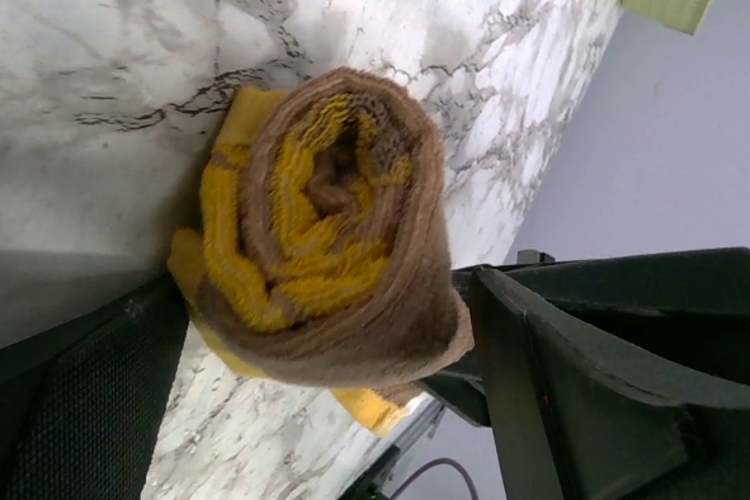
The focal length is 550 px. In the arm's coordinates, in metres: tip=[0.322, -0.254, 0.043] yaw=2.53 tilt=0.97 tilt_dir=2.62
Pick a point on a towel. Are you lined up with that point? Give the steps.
Towel: at (328, 309)
Where the gripper would land if lowered vertically: (326, 279)
Error right in the image ≈ -0.021 m
Error up in the image ≈ 0.027 m (measured parallel to the ground, though from here the point appears below the landing spot)
Image right, in the arm's axes = (cos(yaw), sin(yaw)) = (cos(2.53), sin(2.53)) = (-0.819, 0.574)
Image up, in the arm's axes = (-sin(yaw), cos(yaw)) = (-0.574, -0.819)
Move = error right * image right + error up * image up = -0.021 * (-0.819, 0.574) + 0.027 * (-0.574, -0.819) = (0.002, -0.034) m
New position = tip + move = (0.322, -0.254) + (0.002, -0.034) = (0.324, -0.288) m
Distance to move = sqrt(0.002^2 + (-0.034)^2) = 0.034 m
Lined up (within 0.02 m)? 0.034 >= 0.02, so no
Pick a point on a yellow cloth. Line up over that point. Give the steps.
Yellow cloth: at (197, 249)
Where the gripper would land if lowered vertically: (326, 279)
Error right in the image ≈ -0.021 m
Error up in the image ≈ 0.017 m
Image right, in the arm's axes = (cos(yaw), sin(yaw)) = (cos(2.53), sin(2.53)) = (-0.819, 0.574)
Image up, in the arm's axes = (-sin(yaw), cos(yaw)) = (-0.574, -0.819)
Move = error right * image right + error up * image up = -0.021 * (-0.819, 0.574) + 0.017 * (-0.574, -0.819) = (0.007, -0.026) m
New position = tip + move = (0.322, -0.254) + (0.007, -0.026) = (0.329, -0.280) m
Distance to move = sqrt(0.007^2 + (-0.026)^2) = 0.027 m
Lined up to begin with (within 0.02 m)? 0.027 >= 0.02, so no
